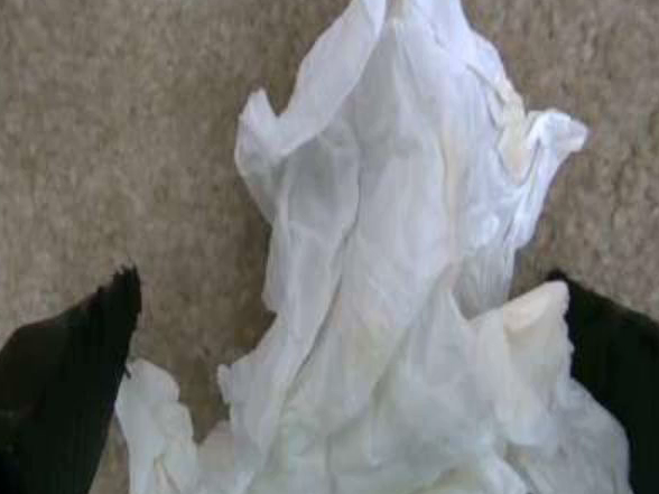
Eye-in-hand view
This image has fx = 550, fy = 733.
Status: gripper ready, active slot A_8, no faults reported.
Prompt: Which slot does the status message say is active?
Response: A_8

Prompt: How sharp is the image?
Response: The image is somewhat soft and grainy, with little fine detail.

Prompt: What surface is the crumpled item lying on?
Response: Beige-brown carpet

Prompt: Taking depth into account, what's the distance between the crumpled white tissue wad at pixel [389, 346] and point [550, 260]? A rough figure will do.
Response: My estimate is 4 centimeters.

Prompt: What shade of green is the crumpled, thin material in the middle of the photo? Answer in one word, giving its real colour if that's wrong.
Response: White

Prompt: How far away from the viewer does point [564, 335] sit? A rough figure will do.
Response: I'd say 11 centimeters.

